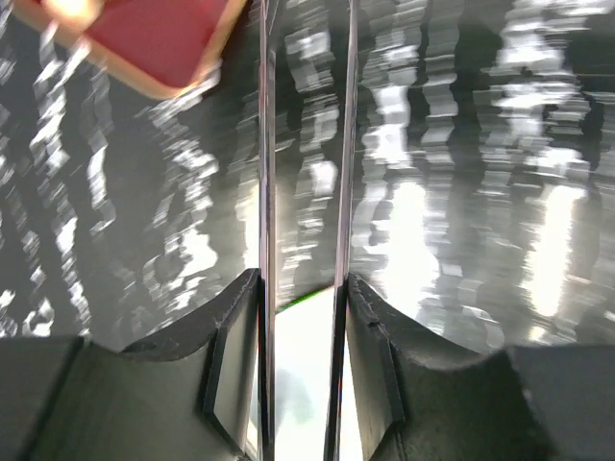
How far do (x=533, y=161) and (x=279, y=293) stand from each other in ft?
0.760

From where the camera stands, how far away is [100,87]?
307mm

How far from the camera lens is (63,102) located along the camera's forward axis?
0.313 meters

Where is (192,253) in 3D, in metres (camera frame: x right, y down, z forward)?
(-0.103, 0.017, 0.331)

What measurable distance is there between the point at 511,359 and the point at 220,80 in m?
0.305

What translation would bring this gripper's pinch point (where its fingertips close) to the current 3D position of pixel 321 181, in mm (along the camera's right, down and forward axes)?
(12, -62, 157)

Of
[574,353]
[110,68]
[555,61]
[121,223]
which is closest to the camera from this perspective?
[574,353]

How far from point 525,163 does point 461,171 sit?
48 millimetres

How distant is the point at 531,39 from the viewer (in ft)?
0.881

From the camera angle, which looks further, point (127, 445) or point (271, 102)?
point (271, 102)

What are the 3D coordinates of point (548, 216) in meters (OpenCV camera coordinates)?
(0.190, -0.014, 0.294)

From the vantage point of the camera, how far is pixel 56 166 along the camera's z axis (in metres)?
0.326

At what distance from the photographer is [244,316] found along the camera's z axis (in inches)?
4.39

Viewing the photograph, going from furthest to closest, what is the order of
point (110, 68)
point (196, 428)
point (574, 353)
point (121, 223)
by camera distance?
1. point (121, 223)
2. point (110, 68)
3. point (196, 428)
4. point (574, 353)

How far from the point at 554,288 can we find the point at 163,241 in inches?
13.19

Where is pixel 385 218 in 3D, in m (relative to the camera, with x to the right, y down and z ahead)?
(0.063, -0.013, 0.307)

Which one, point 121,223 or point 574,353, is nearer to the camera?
point 574,353

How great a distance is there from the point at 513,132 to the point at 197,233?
0.881 feet

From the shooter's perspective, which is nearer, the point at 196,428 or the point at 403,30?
the point at 196,428

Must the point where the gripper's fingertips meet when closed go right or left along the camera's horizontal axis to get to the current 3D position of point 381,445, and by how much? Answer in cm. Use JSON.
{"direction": "right", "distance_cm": 1.8}

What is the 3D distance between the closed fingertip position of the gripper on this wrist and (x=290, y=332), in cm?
20.2

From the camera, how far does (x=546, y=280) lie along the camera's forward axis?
12.03 inches

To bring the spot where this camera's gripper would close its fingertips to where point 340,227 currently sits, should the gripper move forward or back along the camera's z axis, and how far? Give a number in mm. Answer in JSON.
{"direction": "forward", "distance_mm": 163}

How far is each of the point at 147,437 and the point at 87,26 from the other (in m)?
0.340

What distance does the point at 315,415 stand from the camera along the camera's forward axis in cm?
35.6

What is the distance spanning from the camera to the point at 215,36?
0.919 ft

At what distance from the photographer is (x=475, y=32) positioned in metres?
0.271
